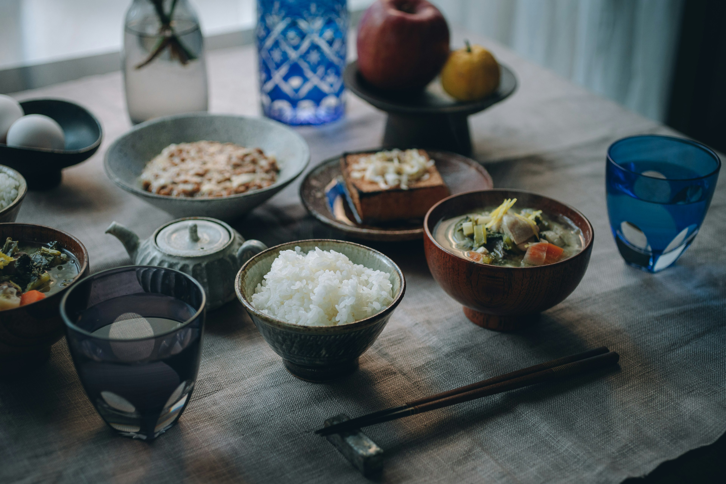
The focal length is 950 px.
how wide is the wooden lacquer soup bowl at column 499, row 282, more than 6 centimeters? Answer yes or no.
Yes
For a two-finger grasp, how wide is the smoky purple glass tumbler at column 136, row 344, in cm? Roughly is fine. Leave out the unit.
8
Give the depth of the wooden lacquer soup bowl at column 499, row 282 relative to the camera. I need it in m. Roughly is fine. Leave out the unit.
0.64
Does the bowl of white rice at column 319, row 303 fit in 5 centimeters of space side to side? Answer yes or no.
No
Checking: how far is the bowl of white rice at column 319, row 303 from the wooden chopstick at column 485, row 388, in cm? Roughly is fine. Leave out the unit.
12
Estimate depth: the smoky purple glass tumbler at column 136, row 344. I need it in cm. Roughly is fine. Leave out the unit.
55
